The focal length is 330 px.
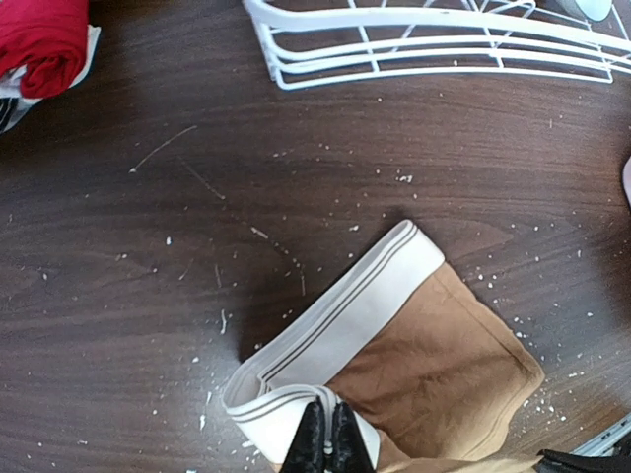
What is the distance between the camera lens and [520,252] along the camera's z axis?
0.239 metres

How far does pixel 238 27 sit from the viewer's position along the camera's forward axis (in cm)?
19.9

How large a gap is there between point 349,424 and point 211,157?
18.0 cm

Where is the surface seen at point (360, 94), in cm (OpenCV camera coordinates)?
(2.5, -10.6, 21.5)

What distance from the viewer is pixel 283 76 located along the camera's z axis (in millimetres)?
205

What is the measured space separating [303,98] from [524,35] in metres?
0.229

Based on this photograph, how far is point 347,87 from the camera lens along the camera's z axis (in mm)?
213

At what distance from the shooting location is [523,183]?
0.238 metres

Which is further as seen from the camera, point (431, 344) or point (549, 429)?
point (549, 429)

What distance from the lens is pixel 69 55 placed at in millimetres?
133

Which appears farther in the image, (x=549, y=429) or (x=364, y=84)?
(x=549, y=429)

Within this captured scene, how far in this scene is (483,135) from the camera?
23.0 cm

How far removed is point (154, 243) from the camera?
0.197 meters

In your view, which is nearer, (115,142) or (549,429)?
(115,142)

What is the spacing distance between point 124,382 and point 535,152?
376mm

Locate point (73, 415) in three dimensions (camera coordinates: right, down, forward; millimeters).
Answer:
(-201, 136, 189)

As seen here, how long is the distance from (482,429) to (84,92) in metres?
0.420

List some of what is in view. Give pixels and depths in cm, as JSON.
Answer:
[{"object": "white striped waistband", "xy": [346, 306], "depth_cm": 21.6}]
